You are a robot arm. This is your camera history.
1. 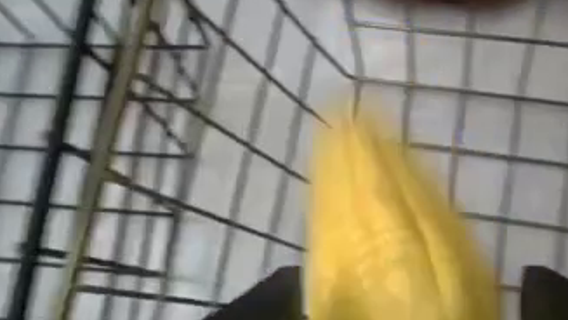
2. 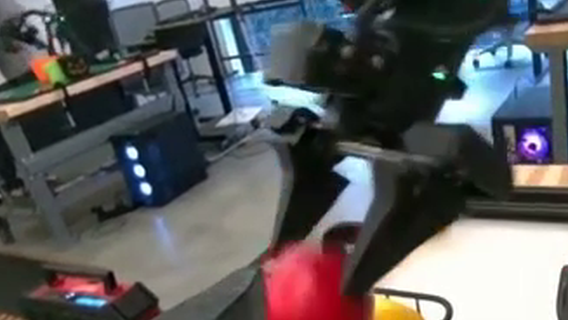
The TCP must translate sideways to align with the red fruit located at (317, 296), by 0.03m to the left.
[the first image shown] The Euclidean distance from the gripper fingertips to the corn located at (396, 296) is 0.04m.
